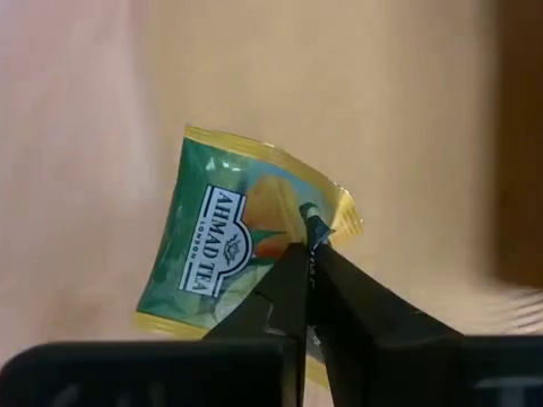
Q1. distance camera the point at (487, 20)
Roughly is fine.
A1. 20 cm from the camera.

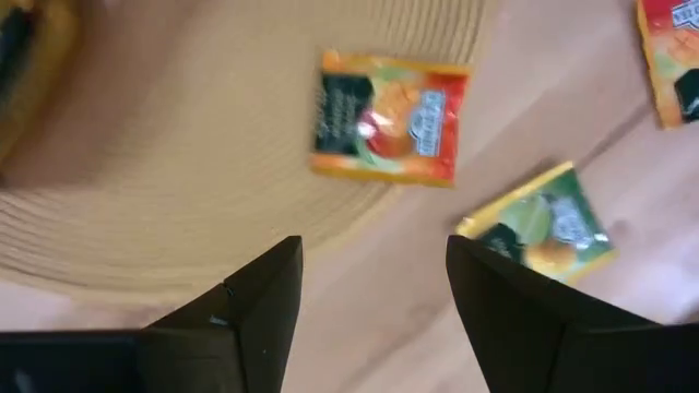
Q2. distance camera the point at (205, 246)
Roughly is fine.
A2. 19 cm from the camera.

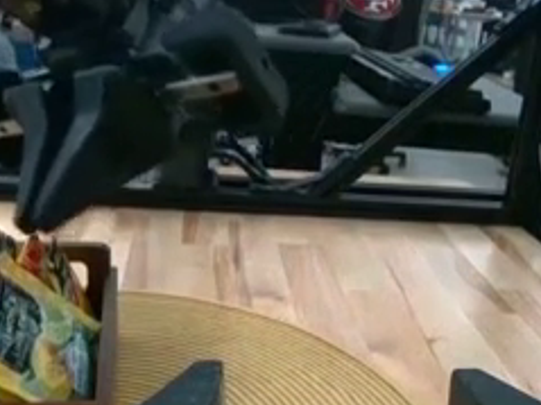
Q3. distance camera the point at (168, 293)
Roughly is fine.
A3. 49 cm from the camera.

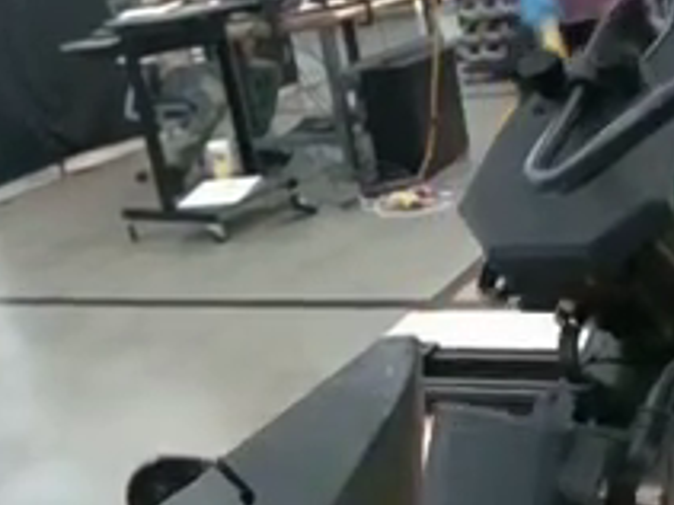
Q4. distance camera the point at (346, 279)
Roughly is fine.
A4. 366 cm from the camera.

